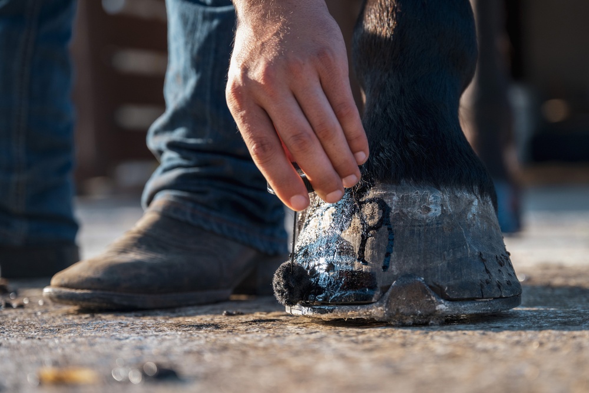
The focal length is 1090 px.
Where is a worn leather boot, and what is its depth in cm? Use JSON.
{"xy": [164, 269], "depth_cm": 105.7}
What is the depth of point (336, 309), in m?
0.857
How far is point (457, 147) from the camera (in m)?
0.896
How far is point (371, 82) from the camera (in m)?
0.927
